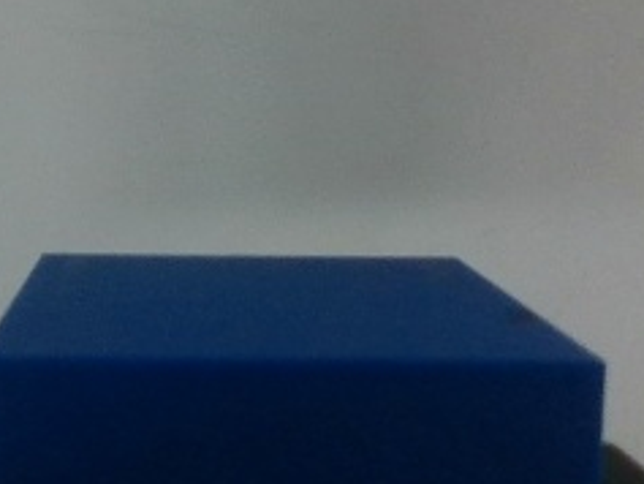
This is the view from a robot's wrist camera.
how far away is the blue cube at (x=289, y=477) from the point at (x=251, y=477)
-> 3 mm
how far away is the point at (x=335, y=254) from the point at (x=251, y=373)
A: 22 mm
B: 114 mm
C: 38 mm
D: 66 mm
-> B
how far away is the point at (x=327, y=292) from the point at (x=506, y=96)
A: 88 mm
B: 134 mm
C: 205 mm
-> A
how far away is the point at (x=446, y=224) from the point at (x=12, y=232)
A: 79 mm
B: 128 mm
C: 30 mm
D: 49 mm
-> A
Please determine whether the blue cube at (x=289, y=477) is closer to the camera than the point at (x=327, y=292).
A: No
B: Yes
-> B
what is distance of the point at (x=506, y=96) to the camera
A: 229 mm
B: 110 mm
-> A
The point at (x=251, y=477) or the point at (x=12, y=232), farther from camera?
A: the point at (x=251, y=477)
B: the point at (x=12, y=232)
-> B
